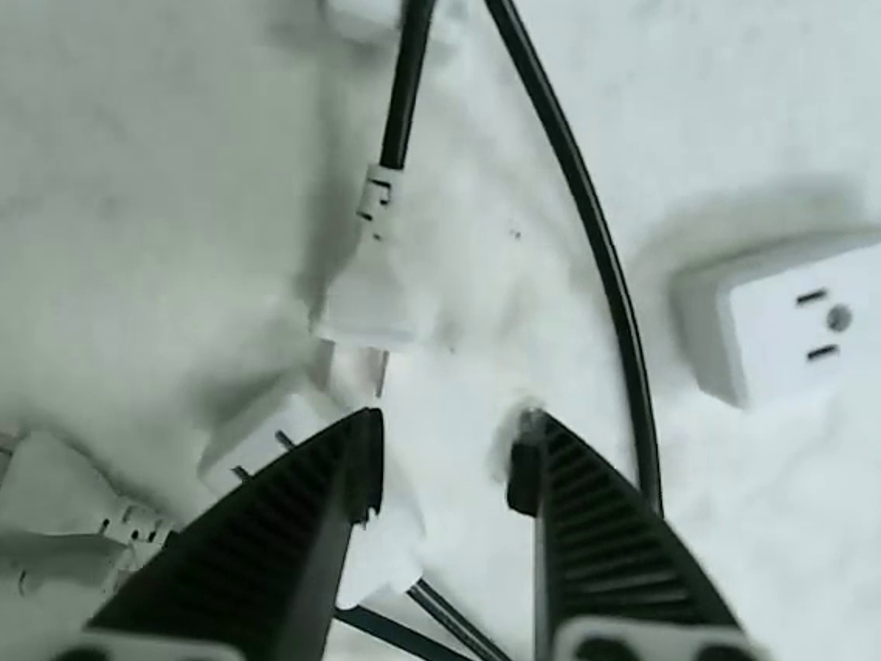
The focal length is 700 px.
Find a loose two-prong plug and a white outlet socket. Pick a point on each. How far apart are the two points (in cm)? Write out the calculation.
Loose two-prong plug: at (51, 486), depth ~ 15.7 cm
White outlet socket: at (788, 321), depth ~ 14.3 cm
Difference across the image ~ 16.2 cm
Depth difference = 15.7 - 14.3 = 1.4 cm
Total distance = sqrt(difference across the image**2 + depth difference**2) = sqrt(16.2**2 + 1.4**2) = 16.3 cm
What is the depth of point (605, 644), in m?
0.077
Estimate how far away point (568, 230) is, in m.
0.160
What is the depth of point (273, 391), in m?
0.154
